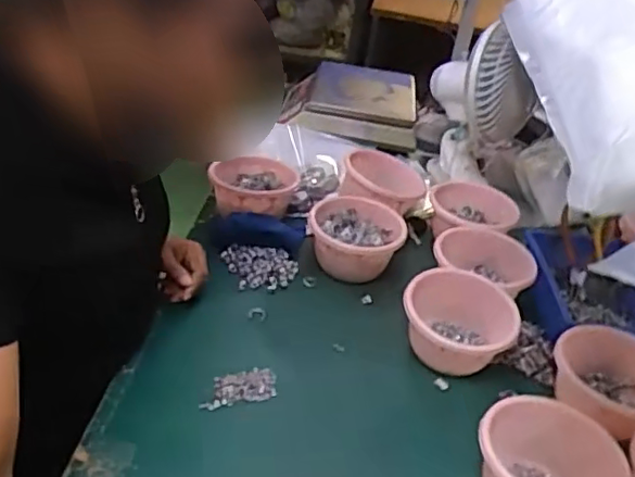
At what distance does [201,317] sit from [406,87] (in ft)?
2.514

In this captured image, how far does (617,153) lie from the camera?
0.390m

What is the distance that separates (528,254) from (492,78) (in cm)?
31.0

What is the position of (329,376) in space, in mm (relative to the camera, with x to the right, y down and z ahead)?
(16, 179, 851)

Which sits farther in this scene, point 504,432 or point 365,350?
point 365,350

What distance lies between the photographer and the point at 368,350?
894mm

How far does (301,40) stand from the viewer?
8.114 feet

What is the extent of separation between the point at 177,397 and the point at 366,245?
1.176 ft

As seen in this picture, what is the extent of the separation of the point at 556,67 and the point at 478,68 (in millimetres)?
622

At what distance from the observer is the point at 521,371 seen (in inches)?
35.82

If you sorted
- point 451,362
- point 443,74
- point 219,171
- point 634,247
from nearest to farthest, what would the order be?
point 634,247 → point 451,362 → point 219,171 → point 443,74

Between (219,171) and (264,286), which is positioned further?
(219,171)

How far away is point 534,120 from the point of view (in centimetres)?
125.2

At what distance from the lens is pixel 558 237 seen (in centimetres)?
107.7

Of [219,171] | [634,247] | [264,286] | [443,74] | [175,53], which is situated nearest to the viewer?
[634,247]

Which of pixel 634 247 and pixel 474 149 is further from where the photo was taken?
pixel 474 149

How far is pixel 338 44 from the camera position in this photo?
251.3cm

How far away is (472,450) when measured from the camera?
77.2 centimetres

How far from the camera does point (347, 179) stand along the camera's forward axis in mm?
1139

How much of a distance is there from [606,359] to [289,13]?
5.918 ft

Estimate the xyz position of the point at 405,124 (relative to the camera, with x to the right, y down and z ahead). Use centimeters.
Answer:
(17.7, -22.9, 131.1)

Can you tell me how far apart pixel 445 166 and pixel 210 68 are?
2.273 feet

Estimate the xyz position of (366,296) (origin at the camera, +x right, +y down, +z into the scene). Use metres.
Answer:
(0.073, 0.086, 0.978)
